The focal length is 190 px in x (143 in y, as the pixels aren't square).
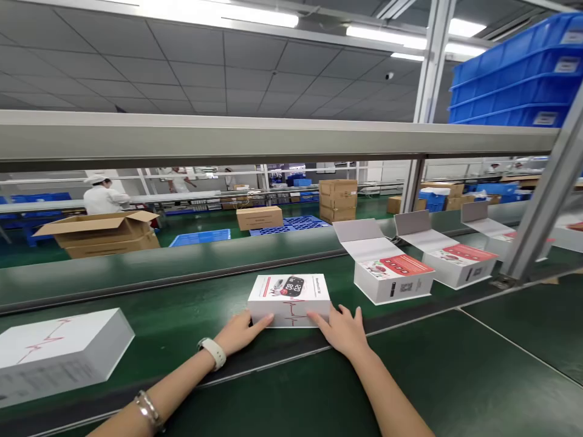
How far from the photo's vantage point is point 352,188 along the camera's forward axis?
2.875m

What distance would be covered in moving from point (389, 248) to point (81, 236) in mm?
2541

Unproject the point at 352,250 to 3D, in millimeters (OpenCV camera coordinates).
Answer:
(186, 130, 572)

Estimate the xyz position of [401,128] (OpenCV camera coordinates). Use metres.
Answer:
(0.142, -0.154, 0.240)

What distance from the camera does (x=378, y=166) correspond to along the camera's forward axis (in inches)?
208.89

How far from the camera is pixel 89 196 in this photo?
222.5 cm

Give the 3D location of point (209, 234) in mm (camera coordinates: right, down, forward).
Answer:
(-667, 168, 1534)

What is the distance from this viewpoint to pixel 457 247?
1.944ft

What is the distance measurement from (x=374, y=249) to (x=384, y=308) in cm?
20.3

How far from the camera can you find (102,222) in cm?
173.2

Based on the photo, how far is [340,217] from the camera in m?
3.026

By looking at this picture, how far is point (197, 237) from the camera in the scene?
5.050 ft

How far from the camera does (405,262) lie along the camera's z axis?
1.661 ft

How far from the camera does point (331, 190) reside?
2.894 meters
